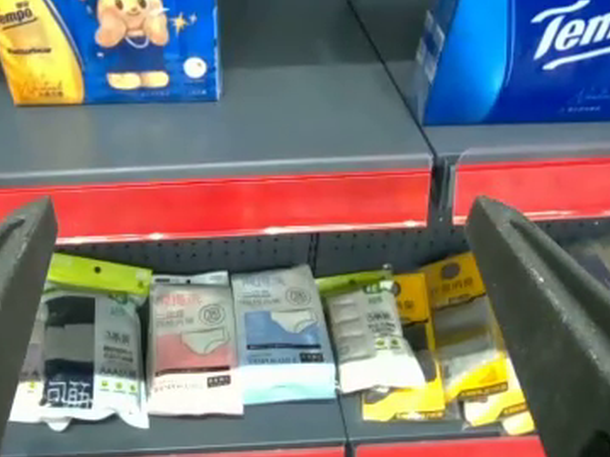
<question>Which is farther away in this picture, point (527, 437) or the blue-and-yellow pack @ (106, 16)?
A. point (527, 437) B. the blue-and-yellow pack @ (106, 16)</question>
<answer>A</answer>
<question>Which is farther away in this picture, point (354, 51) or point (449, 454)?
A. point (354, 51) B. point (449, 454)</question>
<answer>B</answer>
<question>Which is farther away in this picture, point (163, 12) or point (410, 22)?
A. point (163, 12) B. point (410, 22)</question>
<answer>B</answer>
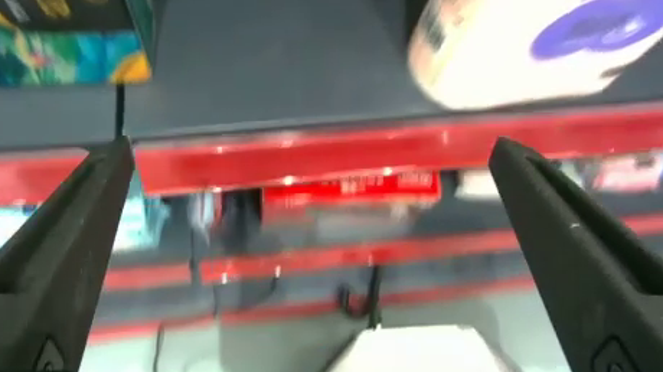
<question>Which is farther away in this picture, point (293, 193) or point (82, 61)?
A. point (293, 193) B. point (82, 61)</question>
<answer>A</answer>
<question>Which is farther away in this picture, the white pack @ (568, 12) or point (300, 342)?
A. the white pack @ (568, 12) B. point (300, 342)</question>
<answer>B</answer>
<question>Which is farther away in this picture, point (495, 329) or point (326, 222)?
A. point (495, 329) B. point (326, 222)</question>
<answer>A</answer>
